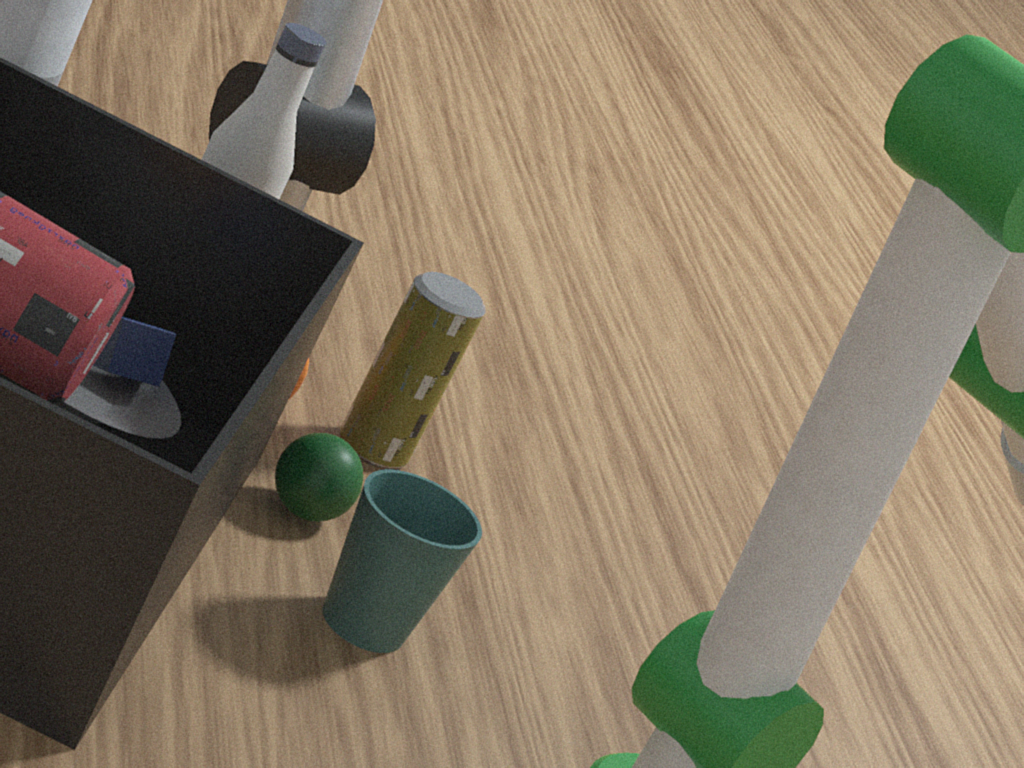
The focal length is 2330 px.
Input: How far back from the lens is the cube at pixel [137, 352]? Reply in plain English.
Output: Maybe 1.37 m.
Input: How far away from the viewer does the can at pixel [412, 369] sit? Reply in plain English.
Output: Looks like 1.57 m.
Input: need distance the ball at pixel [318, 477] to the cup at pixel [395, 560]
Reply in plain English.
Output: roughly 0.12 m
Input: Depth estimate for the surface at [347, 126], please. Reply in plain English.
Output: I'd estimate 1.68 m.
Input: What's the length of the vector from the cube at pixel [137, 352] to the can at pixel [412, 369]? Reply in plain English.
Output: Straight line: 0.25 m.
